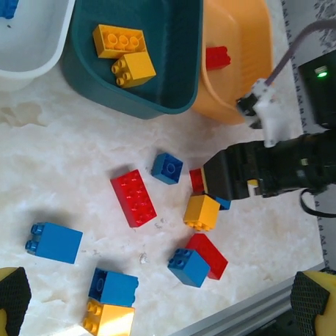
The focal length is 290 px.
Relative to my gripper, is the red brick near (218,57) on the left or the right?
right
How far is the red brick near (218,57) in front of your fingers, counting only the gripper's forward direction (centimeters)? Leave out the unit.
43.8
